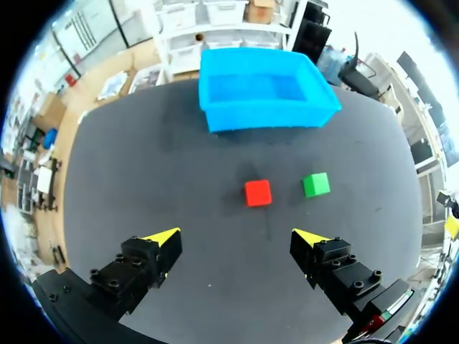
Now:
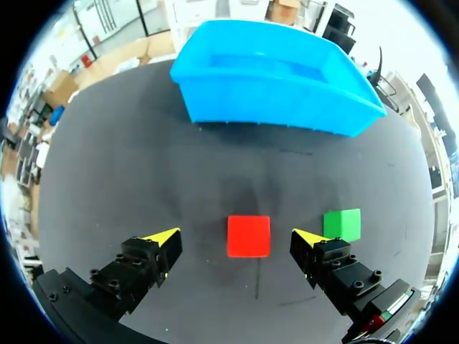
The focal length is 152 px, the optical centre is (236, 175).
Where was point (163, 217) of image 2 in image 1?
[202, 194]
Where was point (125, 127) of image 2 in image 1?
[158, 139]
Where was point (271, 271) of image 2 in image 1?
[275, 218]
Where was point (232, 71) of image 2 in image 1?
[237, 102]
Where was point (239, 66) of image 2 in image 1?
[233, 85]
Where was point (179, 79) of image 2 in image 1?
[206, 109]
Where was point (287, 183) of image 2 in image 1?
[276, 162]
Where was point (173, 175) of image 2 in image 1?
[205, 167]
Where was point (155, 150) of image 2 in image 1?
[188, 153]
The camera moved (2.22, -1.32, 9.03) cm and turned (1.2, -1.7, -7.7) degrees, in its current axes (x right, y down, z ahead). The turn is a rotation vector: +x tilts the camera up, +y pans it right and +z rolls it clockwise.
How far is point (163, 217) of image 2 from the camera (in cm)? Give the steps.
In image 1: (202, 194)
Lens distortion: too large to triangulate
Estimated depth ≈ 12.6 cm
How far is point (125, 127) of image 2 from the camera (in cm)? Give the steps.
In image 1: (158, 139)
Lens distortion: too large to triangulate
Estimated depth ≈ 14.9 cm
